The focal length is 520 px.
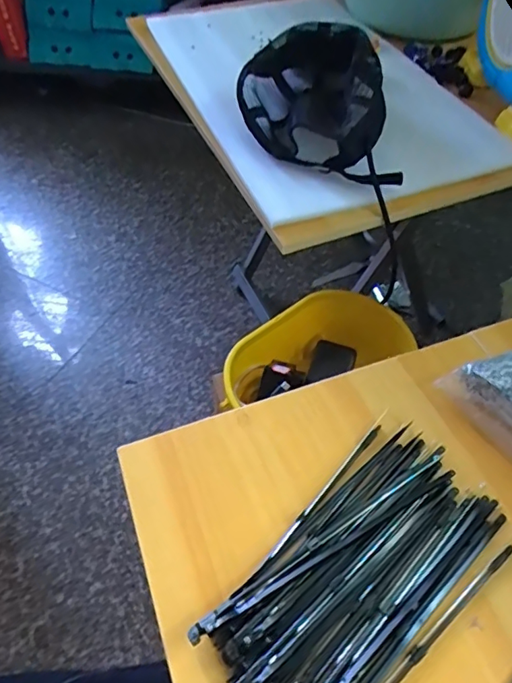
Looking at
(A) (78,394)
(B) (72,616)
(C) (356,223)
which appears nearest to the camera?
(C) (356,223)

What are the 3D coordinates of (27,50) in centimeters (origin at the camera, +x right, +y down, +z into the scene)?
(-63.1, -80.7, 142.9)

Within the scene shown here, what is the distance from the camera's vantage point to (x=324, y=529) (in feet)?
1.05

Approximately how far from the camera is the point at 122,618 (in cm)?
77.2

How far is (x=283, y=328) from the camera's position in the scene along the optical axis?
64.1 cm

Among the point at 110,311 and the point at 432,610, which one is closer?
the point at 432,610

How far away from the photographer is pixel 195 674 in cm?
27.7

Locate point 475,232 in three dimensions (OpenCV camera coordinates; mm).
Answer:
(550, -273, 1295)

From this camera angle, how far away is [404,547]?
31.6 centimetres

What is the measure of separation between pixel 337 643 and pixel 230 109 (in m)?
0.58

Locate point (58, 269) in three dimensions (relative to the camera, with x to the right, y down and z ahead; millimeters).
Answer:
(-459, -169, 1203)

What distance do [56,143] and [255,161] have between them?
1.06 m

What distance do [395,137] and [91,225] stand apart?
915 millimetres

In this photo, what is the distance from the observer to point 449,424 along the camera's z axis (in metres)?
0.37

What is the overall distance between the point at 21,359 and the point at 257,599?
898 mm

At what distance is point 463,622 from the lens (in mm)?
294

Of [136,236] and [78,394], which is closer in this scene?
[78,394]

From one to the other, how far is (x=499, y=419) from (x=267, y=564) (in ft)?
0.62

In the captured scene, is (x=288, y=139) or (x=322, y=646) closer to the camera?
(x=322, y=646)

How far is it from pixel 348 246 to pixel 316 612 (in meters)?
1.00

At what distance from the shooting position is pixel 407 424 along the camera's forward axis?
0.37 m

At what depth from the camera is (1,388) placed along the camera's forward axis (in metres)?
1.00

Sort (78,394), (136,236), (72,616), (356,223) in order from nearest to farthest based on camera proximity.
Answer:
(356,223)
(72,616)
(78,394)
(136,236)
